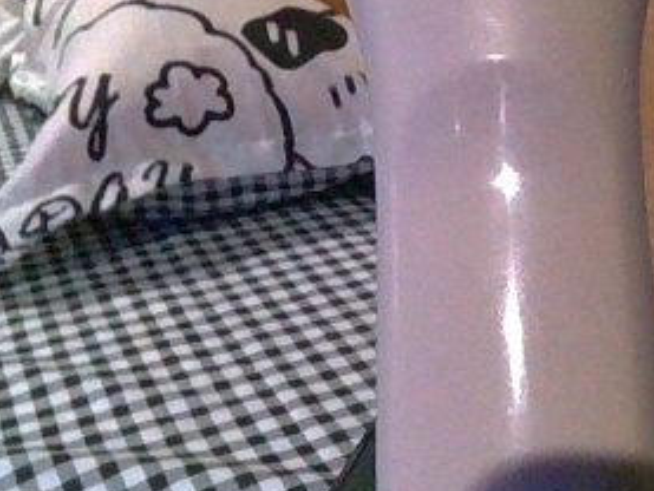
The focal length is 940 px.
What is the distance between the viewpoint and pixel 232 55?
0.783m

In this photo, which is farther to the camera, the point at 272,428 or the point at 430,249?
the point at 272,428

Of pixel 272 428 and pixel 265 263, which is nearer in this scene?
pixel 272 428

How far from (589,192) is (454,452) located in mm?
24

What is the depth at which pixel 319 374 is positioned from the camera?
610mm

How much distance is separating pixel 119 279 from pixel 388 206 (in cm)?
69.4

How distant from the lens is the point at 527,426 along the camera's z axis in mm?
68

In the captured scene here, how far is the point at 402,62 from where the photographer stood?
8.5 centimetres

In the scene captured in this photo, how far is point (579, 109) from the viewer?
0.078m

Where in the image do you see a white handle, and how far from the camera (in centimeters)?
[506,128], 7.7 centimeters

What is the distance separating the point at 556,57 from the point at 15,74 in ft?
3.412

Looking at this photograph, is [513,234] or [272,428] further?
[272,428]

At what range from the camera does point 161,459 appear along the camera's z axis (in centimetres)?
53.8

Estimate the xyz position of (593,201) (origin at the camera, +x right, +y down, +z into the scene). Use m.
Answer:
(0.022, -0.004, 0.075)

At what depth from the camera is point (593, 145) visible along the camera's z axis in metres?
0.077

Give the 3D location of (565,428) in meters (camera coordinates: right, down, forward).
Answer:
(0.018, 0.013, 0.068)

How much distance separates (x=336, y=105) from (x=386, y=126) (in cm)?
72.4

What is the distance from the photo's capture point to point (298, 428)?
56.1cm
